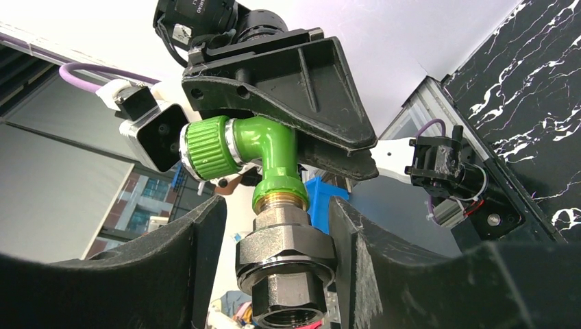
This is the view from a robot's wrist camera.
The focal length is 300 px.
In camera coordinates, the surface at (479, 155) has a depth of 52.5 centimeters.
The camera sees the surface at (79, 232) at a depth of 250.8 centimeters.
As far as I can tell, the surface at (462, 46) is 64.8 centimeters from the camera.
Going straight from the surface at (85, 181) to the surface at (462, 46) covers 307.6 centimeters.
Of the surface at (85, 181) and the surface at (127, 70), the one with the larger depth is the surface at (85, 181).
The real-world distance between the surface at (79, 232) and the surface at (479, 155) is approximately 297.1 centimeters.
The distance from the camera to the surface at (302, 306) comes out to 9.7 centimeters.
